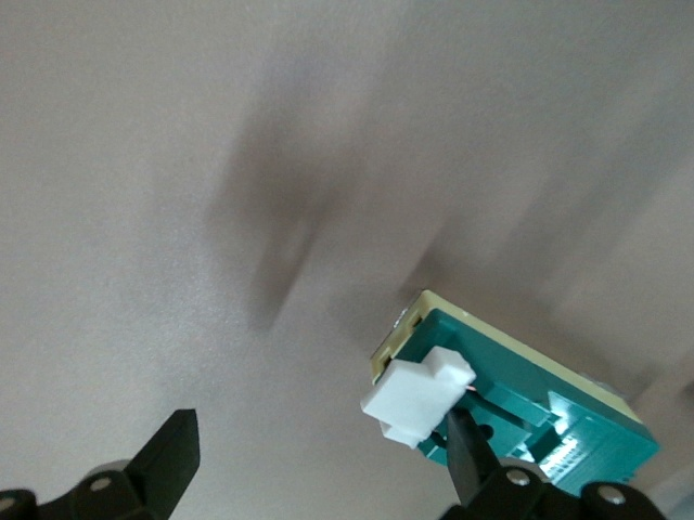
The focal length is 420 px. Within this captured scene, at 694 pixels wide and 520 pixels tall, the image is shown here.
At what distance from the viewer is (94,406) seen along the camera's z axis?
7.95 inches

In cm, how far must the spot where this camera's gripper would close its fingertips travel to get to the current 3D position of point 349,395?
3.9

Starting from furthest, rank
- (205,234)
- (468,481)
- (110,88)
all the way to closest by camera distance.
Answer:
(205,234)
(110,88)
(468,481)

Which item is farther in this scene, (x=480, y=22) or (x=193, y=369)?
(x=193, y=369)

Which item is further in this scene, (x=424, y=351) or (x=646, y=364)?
(x=646, y=364)

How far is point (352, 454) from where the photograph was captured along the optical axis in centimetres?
21.8

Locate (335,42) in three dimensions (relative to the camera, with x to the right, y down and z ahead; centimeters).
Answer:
(-0.5, -7.2, 13.8)

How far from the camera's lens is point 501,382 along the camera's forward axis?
5.67 inches

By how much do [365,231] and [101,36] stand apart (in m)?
0.111

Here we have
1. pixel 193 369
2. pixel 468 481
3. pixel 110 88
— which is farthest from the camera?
pixel 193 369

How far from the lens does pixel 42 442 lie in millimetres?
212

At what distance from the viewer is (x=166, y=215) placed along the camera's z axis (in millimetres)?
162

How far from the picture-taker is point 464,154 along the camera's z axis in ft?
0.504

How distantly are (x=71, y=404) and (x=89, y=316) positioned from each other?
0.179ft

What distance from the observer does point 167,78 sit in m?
0.142

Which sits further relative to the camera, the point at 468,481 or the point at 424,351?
the point at 424,351

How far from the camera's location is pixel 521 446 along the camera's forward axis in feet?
0.545

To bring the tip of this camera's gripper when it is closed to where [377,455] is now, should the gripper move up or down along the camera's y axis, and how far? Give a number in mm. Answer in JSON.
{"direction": "down", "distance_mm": 42}

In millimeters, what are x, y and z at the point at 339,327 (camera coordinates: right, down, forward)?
(-4, 29, 184)

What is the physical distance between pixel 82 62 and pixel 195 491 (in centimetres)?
21.3

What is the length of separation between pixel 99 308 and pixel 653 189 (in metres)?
0.230

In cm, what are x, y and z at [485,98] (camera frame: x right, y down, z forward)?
(4.7, -5.7, 14.6)

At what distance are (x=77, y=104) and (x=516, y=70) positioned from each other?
0.499 feet

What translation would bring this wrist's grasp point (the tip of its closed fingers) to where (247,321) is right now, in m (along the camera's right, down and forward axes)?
(-0.033, -0.034, 0.019)

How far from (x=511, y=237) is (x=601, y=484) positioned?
0.307 feet

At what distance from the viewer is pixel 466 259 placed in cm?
17.1

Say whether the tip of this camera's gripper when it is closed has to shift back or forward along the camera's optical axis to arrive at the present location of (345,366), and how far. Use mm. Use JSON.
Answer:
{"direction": "forward", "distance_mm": 30}
